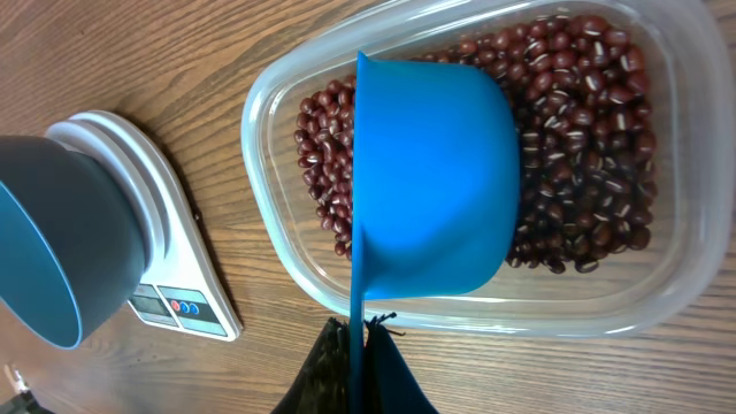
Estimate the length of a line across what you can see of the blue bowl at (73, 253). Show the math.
True size ≈ 14.5 cm
Opposite edges: (72, 152), (72, 347)
Apparent size = 347 - 152 = 195 px
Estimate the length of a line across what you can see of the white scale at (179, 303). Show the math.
True size ≈ 21.8 cm
Opposite edges: (89, 112), (200, 335)
Apparent size = √((200 - 89)² + (335 - 112)²) = 249 px
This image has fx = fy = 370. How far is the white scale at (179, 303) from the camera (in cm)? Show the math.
Distance = focal length · true size / apparent size = 370 · 21.8 / 249 = 32.4 cm
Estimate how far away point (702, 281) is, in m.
0.10
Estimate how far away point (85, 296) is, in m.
0.24
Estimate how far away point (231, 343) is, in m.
0.37
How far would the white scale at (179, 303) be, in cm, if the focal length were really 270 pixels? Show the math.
Distance = focal length · true size / apparent size = 270 · 21.8 / 249 = 23.6 cm
